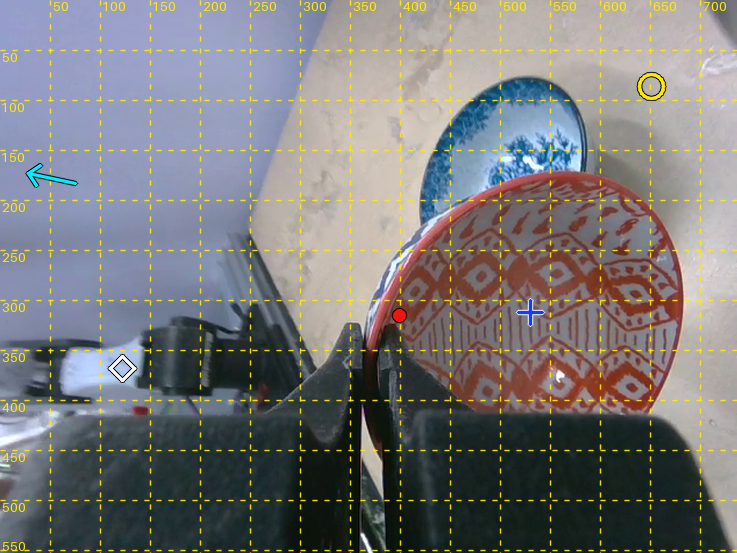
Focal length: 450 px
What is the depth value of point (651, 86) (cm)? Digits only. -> 24.8
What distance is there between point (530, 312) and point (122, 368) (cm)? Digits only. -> 51.6
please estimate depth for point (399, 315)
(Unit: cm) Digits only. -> 14.9
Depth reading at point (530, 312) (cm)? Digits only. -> 17.7
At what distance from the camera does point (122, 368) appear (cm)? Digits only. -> 53.3
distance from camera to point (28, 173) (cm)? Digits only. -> 60.4
